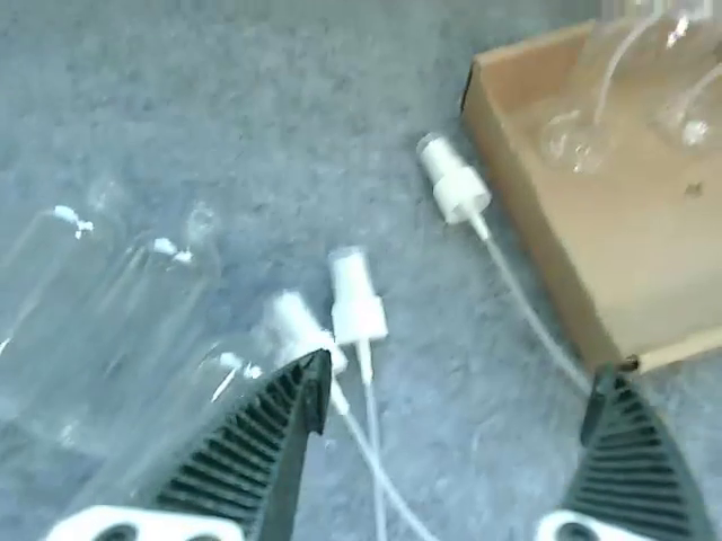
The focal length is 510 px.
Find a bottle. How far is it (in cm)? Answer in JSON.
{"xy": [111, 365], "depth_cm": 22.3}
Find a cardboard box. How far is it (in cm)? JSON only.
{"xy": [623, 241], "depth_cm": 23.7}
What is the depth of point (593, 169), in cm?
24.9
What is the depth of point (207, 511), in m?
0.08
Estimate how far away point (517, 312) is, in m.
0.23
